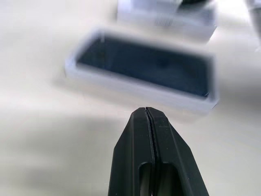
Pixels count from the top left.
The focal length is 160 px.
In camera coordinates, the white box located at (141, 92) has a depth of 0.141 m.
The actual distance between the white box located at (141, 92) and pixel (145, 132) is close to 0.076 m.
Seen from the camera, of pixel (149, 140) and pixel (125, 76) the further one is pixel (125, 76).
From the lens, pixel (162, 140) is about 0.063 m away.
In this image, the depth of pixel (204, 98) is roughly 0.140 m.
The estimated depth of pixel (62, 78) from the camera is 0.152 m.
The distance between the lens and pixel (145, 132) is 0.068 m.
